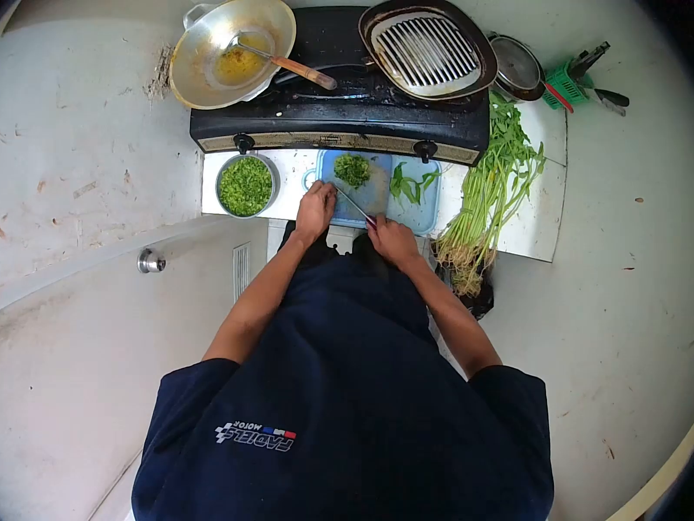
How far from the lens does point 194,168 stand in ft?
2.067

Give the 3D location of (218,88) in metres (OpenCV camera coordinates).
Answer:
(-0.265, -0.377, 0.438)

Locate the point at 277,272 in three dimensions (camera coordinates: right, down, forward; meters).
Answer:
(-0.124, 0.022, 0.466)

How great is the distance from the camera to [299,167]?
660 millimetres

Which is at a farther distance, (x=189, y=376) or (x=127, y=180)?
(x=127, y=180)

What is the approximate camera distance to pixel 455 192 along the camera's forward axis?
648 millimetres

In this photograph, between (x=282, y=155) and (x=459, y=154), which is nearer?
(x=459, y=154)

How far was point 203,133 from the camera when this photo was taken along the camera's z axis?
0.537 metres

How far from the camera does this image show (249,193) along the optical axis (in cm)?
62.0

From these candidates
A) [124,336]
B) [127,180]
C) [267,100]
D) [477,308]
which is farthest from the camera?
[477,308]

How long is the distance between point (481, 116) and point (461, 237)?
0.308 metres

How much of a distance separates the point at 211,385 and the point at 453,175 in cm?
68.5

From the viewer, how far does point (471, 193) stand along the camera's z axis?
61.3 centimetres

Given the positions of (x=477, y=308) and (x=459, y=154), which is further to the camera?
(x=477, y=308)

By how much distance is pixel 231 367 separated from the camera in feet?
0.969

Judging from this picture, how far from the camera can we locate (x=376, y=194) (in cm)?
63.0

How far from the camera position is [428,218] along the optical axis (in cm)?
66.0

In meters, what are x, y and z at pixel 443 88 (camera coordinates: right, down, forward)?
(0.205, -0.351, 0.440)

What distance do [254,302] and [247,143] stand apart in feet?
1.280

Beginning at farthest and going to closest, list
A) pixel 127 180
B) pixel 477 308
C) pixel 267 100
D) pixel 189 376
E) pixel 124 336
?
pixel 477 308 > pixel 124 336 > pixel 267 100 > pixel 127 180 > pixel 189 376

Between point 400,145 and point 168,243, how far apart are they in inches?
27.77

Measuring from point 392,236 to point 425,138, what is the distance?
0.754ft

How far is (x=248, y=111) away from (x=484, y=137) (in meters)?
0.531
